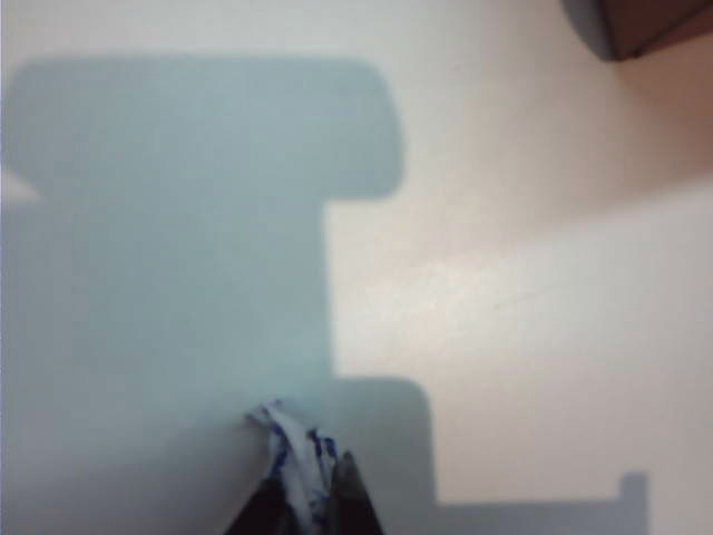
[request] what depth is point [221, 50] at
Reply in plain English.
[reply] It's about 10.6 centimeters away.
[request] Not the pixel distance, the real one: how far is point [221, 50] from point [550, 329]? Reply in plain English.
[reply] Looks like 9.3 centimeters.
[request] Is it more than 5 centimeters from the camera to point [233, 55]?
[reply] yes
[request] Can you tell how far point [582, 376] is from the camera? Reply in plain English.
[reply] Close to 11.3 centimeters.
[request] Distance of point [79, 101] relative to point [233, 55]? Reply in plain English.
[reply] Estimated: 3.4 centimeters.
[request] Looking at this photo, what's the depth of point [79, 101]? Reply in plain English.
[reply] Maybe 10.7 centimeters.
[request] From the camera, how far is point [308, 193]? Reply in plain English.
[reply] Around 10.9 centimeters.
